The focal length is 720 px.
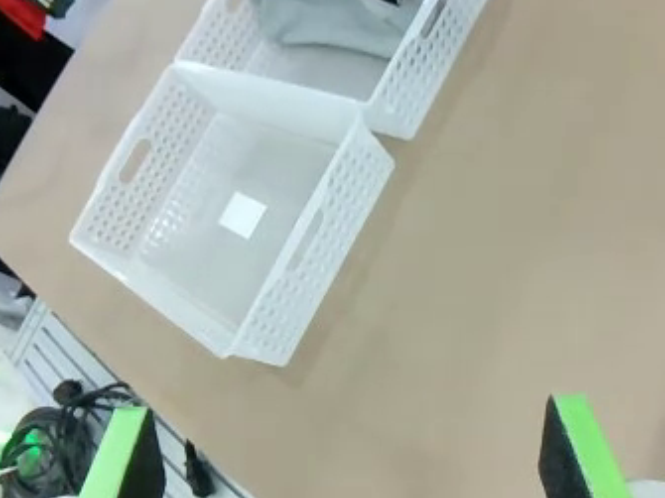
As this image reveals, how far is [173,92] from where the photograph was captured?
0.727 m

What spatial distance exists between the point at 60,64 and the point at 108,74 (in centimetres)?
131.5

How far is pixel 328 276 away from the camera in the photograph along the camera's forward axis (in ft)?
1.897

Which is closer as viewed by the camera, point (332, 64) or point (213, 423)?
point (213, 423)

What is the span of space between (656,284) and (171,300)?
39.8 cm

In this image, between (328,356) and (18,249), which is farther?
(18,249)

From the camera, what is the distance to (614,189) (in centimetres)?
47.0

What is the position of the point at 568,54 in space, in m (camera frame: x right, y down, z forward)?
(0.186, -0.152, 0.533)

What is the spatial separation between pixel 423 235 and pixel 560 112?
141mm

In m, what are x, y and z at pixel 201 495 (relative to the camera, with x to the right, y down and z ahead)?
(-0.141, 0.266, 0.741)

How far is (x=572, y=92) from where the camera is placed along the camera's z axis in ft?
1.702

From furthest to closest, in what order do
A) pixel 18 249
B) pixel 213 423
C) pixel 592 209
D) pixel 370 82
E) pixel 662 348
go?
1. pixel 18 249
2. pixel 370 82
3. pixel 213 423
4. pixel 592 209
5. pixel 662 348

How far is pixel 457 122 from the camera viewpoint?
0.572 meters

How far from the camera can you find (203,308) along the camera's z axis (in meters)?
0.652

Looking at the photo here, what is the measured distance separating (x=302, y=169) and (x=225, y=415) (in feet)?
0.751

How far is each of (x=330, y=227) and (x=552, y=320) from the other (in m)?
0.184

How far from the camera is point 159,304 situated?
578 mm

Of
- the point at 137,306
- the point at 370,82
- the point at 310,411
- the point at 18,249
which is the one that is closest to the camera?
the point at 310,411

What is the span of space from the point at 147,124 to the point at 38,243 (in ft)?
0.947

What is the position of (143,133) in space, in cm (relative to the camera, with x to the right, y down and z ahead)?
(-19.4, -11.7, 72.0)

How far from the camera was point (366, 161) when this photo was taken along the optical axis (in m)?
0.558

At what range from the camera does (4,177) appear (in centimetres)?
103.4
